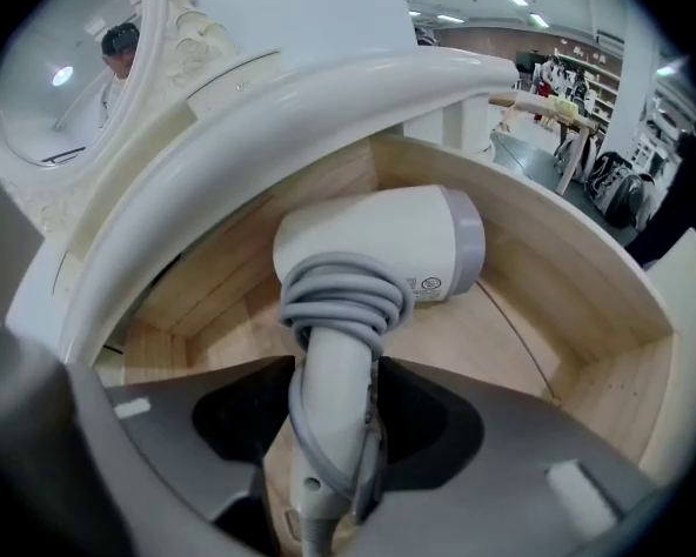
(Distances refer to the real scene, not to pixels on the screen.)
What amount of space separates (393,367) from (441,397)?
32mm

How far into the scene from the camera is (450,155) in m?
0.095

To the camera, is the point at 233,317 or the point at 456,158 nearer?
the point at 456,158

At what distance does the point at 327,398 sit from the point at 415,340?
84mm

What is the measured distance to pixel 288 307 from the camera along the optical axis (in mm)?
85

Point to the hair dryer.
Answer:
(375, 255)

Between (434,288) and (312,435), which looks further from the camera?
(434,288)

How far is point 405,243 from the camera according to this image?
90mm

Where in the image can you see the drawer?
(596,368)

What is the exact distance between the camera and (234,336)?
6.33 inches

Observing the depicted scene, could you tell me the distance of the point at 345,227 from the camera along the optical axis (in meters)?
0.097

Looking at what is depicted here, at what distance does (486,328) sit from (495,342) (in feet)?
0.043

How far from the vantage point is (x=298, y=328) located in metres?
0.089

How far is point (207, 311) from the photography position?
16.1 cm

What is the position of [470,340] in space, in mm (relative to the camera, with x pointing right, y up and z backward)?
(93, -46, -117)

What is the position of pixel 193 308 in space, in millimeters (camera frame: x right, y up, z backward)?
(-160, -32, -147)

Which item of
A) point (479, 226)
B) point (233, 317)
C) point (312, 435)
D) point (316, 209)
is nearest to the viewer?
point (312, 435)

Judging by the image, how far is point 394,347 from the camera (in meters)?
0.128

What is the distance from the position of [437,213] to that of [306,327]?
0.306 ft
